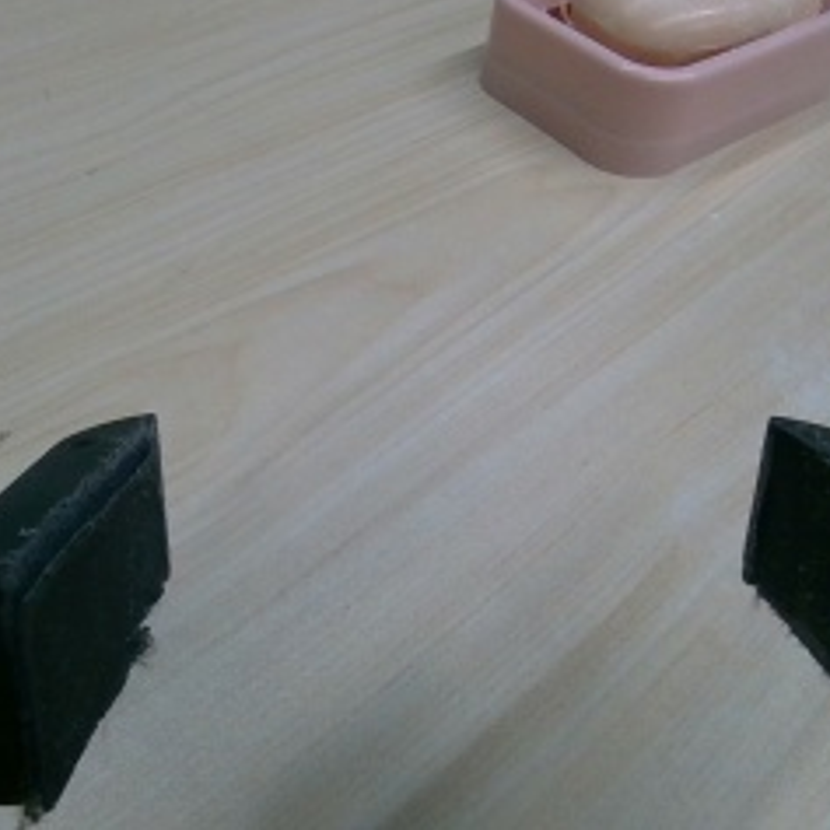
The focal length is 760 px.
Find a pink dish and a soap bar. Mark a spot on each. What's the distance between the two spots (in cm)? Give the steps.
Pink dish: at (635, 117), depth ≈ 24.2 cm
Soap bar: at (730, 22), depth ≈ 24.4 cm
Difference across the image ≈ 4.5 cm
Depth difference = 24.4 - 24.2 = 0.2 cm
Total distance = √(difference across the image² + depth difference²) = √(4.5² + 0.2²) = 4.5 cm
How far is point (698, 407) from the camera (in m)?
0.194
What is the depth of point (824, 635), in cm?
8.5
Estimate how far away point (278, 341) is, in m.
0.203
